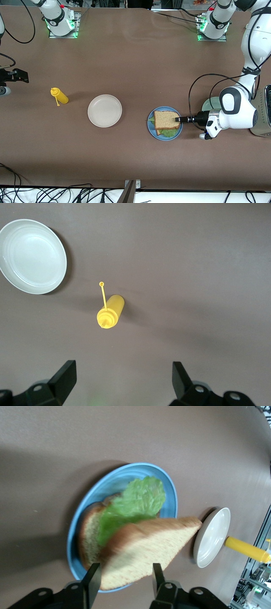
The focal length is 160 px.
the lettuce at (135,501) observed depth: 0.21 m
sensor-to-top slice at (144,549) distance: 0.18 m
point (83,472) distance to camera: 0.19 m
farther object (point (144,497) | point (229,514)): point (229,514)
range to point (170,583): 0.12 m
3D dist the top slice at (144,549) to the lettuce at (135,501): 0.06 m
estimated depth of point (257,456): 0.64 m
